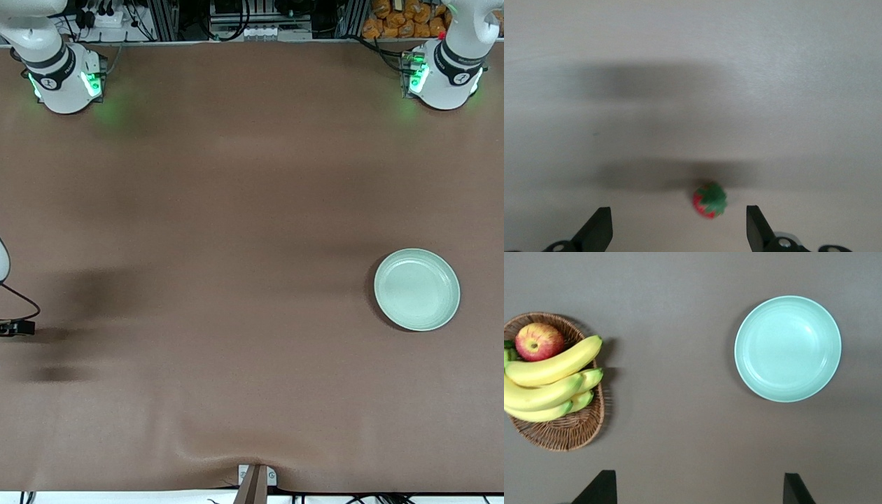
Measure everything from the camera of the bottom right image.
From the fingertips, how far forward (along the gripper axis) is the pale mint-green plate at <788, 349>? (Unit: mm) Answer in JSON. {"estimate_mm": 393}
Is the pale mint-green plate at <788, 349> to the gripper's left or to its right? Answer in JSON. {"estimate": "right"}
